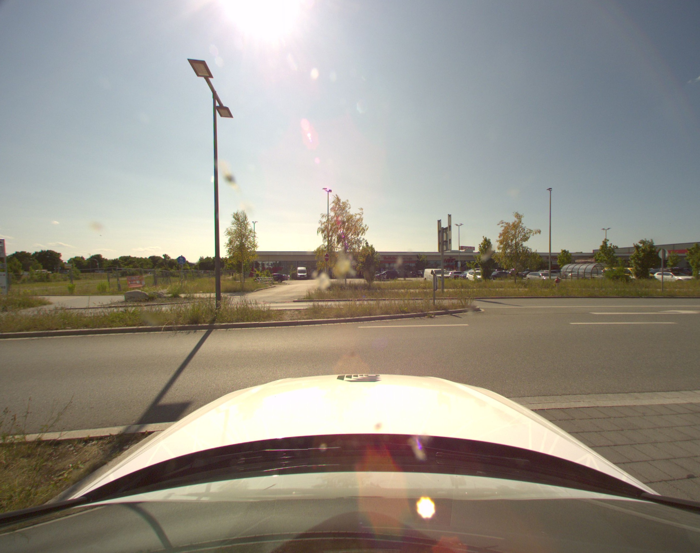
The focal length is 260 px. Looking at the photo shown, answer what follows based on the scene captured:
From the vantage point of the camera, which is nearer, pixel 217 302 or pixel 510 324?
pixel 510 324

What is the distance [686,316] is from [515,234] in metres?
15.1

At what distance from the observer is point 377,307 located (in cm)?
877

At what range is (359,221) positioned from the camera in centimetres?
2233

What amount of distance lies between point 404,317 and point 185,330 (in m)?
6.16

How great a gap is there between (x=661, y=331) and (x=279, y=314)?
10113 mm

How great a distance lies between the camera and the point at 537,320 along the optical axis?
7841 mm

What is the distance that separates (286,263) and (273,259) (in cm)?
331

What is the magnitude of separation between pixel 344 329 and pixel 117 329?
578 centimetres

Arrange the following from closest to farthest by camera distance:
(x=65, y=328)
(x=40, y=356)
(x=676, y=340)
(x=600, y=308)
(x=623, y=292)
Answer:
(x=40, y=356)
(x=676, y=340)
(x=65, y=328)
(x=600, y=308)
(x=623, y=292)

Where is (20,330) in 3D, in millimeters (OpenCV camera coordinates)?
(-8416, 1380, 6601)

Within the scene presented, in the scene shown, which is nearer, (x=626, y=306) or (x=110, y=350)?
(x=110, y=350)

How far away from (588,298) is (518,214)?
10.5m

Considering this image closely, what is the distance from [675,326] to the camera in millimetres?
6944

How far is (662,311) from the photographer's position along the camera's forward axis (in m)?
9.19

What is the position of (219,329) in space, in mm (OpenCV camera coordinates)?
(-3576, 1407, 6894)

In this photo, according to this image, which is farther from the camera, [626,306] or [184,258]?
[184,258]

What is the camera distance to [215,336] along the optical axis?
20.4 feet

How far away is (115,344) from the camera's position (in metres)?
5.56

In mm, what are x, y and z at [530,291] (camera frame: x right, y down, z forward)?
(10377, 974, 15480)

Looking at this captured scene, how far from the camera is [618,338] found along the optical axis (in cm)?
574

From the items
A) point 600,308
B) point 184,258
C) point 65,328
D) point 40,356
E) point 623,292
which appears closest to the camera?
point 40,356

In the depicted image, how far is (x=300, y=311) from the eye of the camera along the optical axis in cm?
910
